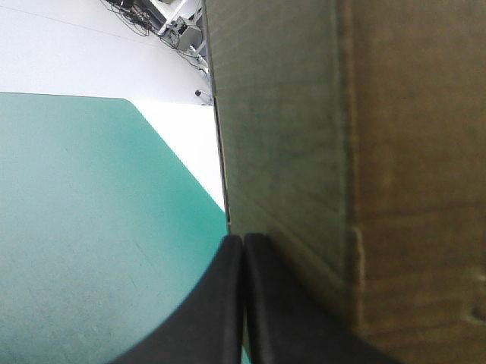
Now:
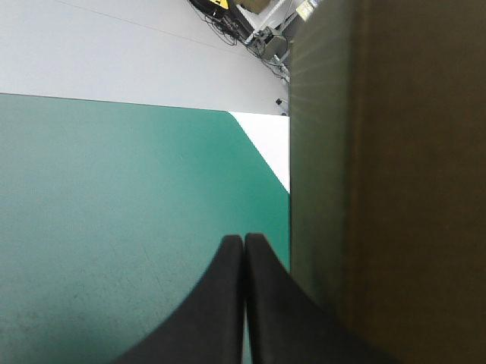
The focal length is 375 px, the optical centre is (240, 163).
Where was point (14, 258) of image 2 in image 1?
out of view
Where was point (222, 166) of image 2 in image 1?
[117, 156]
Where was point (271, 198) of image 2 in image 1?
[177, 186]
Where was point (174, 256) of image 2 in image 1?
[52, 259]
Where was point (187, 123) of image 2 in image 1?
[73, 111]
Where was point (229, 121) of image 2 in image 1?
[127, 109]
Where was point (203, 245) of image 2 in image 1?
[92, 243]
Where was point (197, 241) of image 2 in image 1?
[84, 239]
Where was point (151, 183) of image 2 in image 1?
[22, 180]
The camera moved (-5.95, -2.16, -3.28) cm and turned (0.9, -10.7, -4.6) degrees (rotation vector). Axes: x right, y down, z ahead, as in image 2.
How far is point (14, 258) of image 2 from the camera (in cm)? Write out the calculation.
Same point in image 1: out of view, so can't triangulate
Estimated depth ≈ 40.9 cm
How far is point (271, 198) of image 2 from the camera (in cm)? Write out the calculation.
Same point in image 1: (177, 186)
Lens distortion: small
With the camera's turn undone = (177, 186) rotated by (-0.9, 10.7, 4.6) degrees = (246, 189)
Disparity in x = 246 - 271 = -25 px
Pixels from centre = 246 - 240 = 6 px
Depth = (focal length × move right - pixels from centre × move ahead) / disparity = (375 × (-5.95) - 6 × (-3.28)) / (-25) = (-2231.25 - (-19.68)) / (-25) = -2211.57 / (-25) = 88.5 cm
